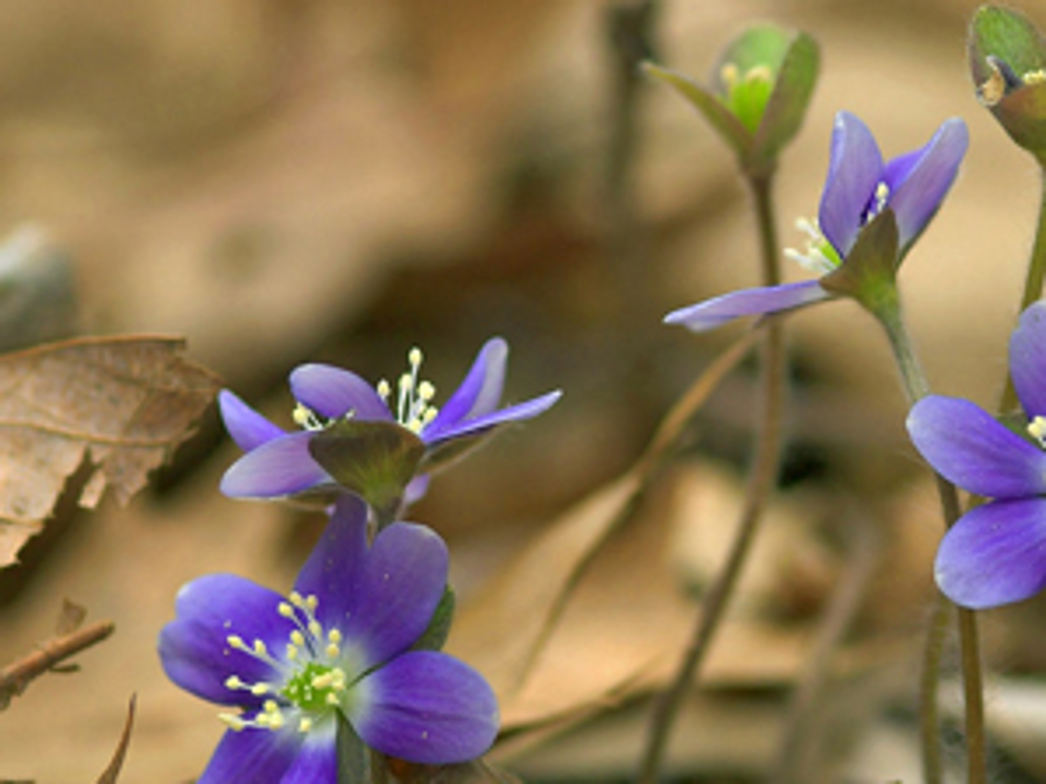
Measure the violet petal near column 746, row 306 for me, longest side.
0.011 m
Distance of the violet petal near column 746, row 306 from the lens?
0.172 m
